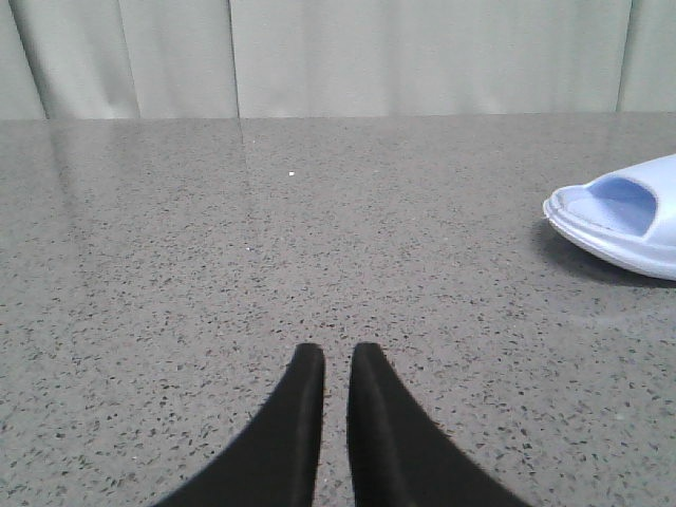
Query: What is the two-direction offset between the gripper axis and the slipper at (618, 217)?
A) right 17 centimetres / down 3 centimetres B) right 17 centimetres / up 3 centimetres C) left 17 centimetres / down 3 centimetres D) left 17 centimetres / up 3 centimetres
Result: A
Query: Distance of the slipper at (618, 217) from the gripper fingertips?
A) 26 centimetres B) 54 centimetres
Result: A
